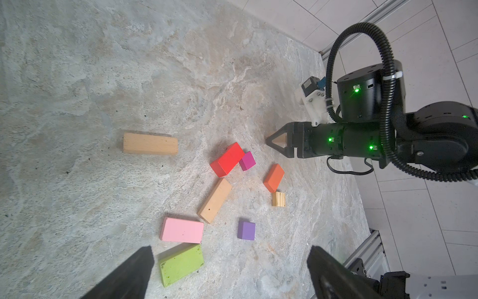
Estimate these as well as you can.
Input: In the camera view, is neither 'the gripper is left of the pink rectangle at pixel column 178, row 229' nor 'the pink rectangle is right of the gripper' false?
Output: no
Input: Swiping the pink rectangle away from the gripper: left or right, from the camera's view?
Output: left
